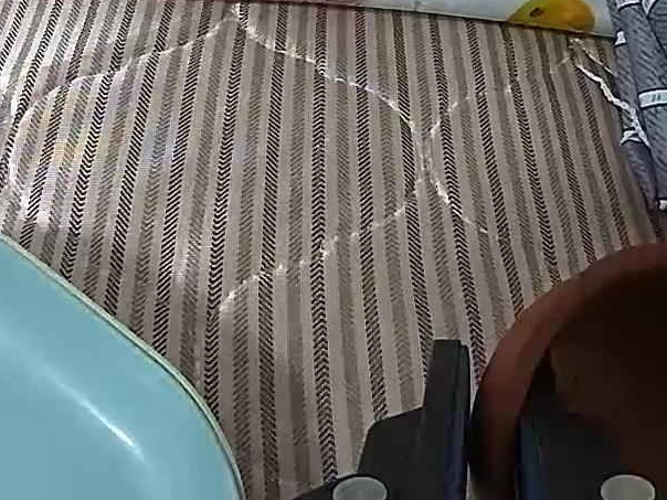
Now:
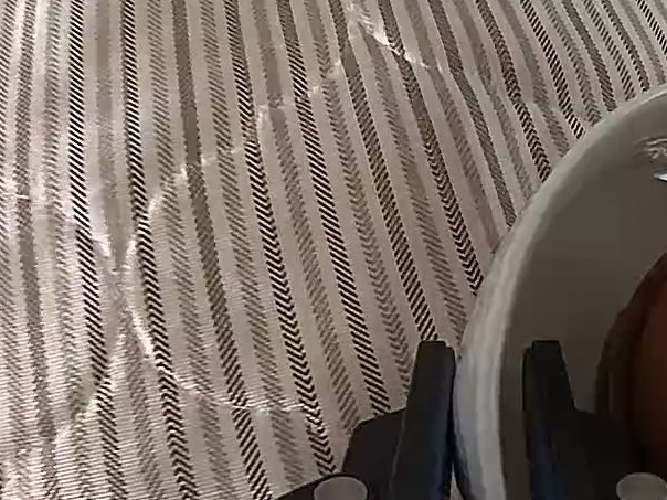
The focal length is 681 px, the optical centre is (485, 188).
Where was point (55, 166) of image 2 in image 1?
hidden
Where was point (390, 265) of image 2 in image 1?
out of view
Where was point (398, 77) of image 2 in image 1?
out of view
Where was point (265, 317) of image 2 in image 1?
out of view
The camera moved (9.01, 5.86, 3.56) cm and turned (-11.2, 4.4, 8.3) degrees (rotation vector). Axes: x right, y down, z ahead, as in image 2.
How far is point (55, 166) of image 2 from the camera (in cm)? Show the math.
In image 1: hidden, so can't triangulate
Depth ≈ 15.1 cm
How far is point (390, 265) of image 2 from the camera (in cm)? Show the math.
In image 1: out of view, so can't triangulate
Depth ≈ 16.9 cm
